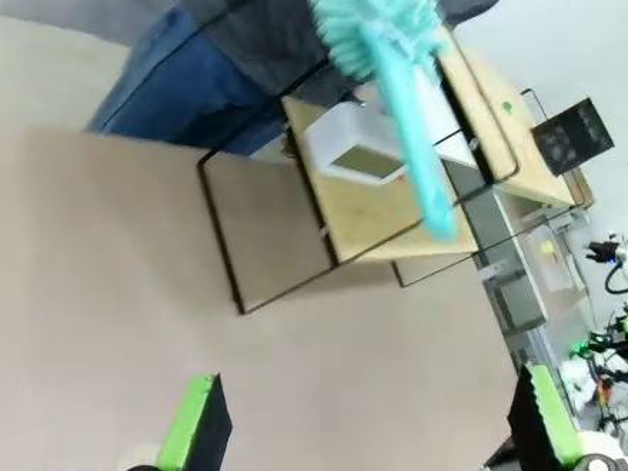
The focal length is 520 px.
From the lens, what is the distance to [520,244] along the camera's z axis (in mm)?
1944

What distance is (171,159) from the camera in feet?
2.049

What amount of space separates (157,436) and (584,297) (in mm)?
2664

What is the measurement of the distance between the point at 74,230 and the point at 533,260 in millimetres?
1880

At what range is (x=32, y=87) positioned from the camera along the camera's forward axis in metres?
1.539

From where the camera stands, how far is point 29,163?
1.521 ft

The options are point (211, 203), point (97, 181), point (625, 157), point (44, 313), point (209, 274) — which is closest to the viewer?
point (44, 313)

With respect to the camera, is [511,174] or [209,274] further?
[209,274]

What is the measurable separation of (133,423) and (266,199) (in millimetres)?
385

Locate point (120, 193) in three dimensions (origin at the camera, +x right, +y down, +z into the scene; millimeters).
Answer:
(-213, -46, 542)

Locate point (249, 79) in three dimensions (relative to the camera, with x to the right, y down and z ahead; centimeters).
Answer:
(-11.1, -26.7, 85.3)

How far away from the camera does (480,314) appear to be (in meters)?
1.138

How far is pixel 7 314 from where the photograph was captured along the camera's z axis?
0.391 m

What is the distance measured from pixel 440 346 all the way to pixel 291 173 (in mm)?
430

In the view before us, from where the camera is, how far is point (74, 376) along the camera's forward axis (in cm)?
41.7

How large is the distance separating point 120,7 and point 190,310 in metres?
2.009

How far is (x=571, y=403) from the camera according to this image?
1.823 metres

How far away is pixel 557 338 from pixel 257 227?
183.4 centimetres

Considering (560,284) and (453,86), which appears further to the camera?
(560,284)

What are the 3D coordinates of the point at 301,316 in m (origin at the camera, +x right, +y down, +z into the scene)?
(-0.016, 0.108, 0.686)

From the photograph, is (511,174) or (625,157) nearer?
(511,174)

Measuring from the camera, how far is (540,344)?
1932 millimetres

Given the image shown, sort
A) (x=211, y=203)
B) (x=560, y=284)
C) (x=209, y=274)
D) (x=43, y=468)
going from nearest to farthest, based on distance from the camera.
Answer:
(x=43, y=468) < (x=209, y=274) < (x=211, y=203) < (x=560, y=284)
